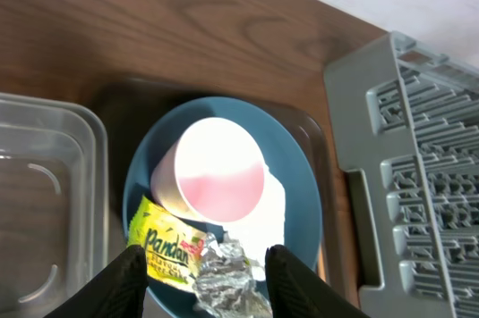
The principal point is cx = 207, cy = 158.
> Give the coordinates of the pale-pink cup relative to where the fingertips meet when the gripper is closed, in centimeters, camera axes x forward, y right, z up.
(10.2, -0.3, 0.6)
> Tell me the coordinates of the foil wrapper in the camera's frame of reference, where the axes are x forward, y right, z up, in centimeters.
(22.6, 1.7, -11.1)
